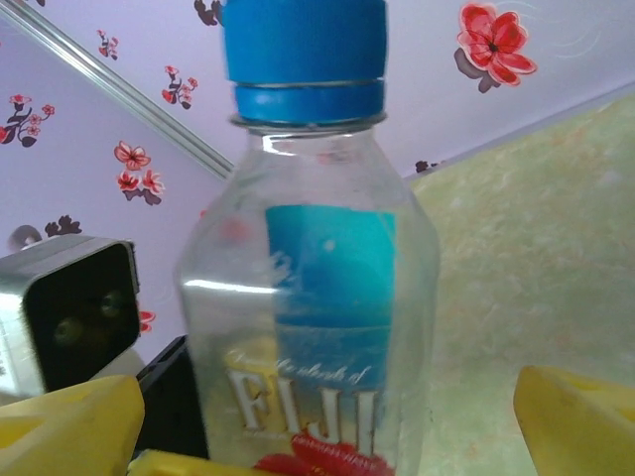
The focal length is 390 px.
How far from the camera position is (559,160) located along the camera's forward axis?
1.416ft

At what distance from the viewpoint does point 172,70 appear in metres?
0.72

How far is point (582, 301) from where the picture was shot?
1.056ft

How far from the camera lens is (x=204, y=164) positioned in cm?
88.2

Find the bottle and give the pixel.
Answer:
[317,298]

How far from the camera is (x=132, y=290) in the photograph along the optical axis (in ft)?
0.48

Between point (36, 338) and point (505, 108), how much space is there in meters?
0.57

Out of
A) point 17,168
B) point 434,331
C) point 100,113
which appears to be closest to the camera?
point 434,331

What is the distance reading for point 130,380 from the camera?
3.54 inches

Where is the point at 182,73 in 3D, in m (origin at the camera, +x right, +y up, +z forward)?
(-0.258, 0.308, 0.718)

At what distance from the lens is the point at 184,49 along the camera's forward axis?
0.67m

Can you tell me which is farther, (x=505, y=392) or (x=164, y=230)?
(x=164, y=230)

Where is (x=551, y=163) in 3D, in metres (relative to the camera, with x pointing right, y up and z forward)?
(0.264, 0.087, 0.439)

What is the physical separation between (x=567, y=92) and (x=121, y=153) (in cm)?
78.3

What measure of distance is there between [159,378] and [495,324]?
1.102 feet

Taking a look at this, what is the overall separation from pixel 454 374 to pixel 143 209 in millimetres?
680

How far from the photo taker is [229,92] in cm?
71.2
